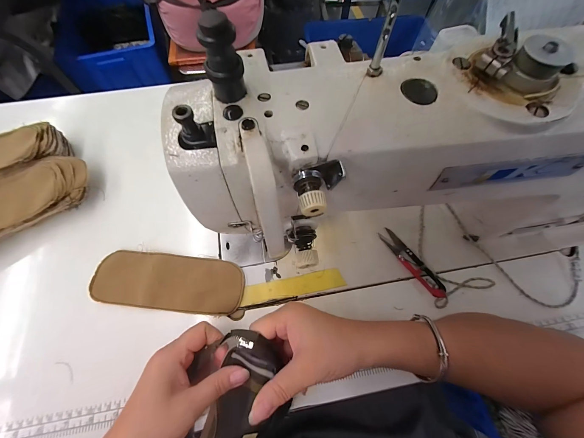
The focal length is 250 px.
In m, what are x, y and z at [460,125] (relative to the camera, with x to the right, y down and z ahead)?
(0.098, -0.054, 0.143)

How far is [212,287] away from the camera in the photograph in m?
0.313

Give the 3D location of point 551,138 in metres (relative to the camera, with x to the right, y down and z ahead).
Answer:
(0.158, -0.049, 0.150)

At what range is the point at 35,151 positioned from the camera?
0.343m

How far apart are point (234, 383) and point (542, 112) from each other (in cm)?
30.8

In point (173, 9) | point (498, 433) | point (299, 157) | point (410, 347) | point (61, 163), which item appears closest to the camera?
point (299, 157)

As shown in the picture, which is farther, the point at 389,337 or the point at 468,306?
the point at 468,306

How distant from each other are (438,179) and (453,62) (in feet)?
0.242

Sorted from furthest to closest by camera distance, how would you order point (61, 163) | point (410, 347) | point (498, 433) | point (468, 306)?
1. point (498, 433)
2. point (61, 163)
3. point (468, 306)
4. point (410, 347)

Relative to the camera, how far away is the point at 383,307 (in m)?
0.311

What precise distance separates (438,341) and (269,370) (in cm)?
16.1

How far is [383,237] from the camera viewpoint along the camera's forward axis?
0.345m

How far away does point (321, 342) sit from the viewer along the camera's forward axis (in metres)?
0.228

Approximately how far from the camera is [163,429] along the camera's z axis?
0.643 ft

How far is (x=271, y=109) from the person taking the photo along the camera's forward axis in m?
0.141

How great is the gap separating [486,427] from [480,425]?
2.1 centimetres

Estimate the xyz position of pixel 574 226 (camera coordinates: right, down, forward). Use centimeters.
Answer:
(37.0, 0.9, 32.2)

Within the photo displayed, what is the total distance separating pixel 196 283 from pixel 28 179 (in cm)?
27.8

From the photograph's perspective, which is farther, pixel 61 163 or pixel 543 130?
pixel 61 163

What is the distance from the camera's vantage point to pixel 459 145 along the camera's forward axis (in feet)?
0.477

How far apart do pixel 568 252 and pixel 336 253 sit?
313mm

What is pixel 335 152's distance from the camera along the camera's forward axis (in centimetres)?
13.9

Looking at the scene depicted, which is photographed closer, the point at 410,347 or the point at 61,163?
the point at 410,347
